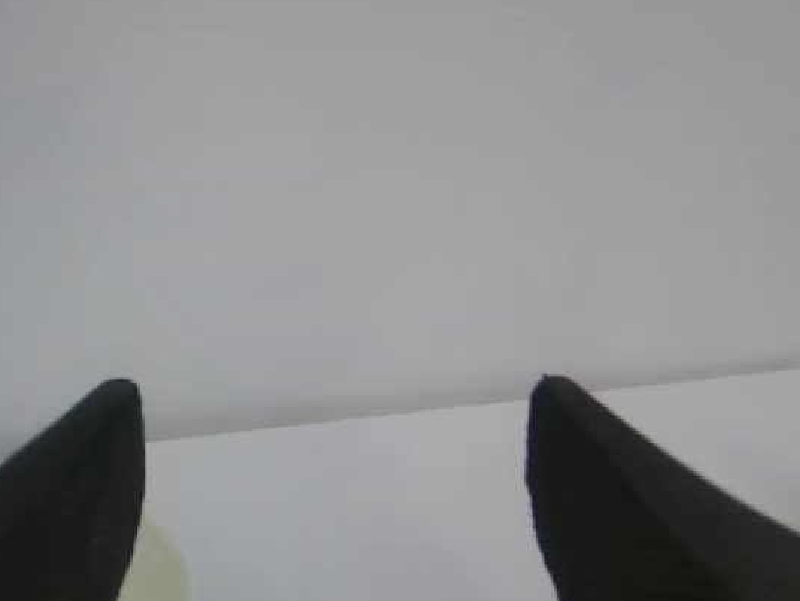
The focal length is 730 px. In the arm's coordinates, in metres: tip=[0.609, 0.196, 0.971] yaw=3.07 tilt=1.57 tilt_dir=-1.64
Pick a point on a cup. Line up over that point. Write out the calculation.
Cup: at (155, 582)
Where the gripper would land: below the image
Error right in the image ≈ -0.030 m
Error up in the image ≈ 0.072 m
Image right, in the arm's axes = (cos(yaw), sin(yaw)) = (cos(3.07), sin(3.07)) = (-0.997, 0.072)
Image up, in the arm's axes = (-sin(yaw), cos(yaw)) = (-0.072, -0.997)
Move = error right × image right + error up × image up = -0.030 × (-0.997, 0.072) + 0.072 × (-0.072, -0.997) = (0.025, -0.074) m
Goal = tip + move = (0.609, 0.196) + (0.025, -0.074) = (0.634, 0.122) m
Length of the move = √(0.025² + (-0.074)²) = 0.078 m
Lined up to begin with (within 0.02 m)? 0.078 ≥ 0.02, so no
